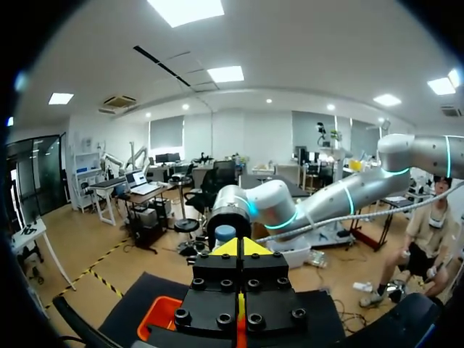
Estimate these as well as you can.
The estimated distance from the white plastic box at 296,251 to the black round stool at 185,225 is 123.2 cm.
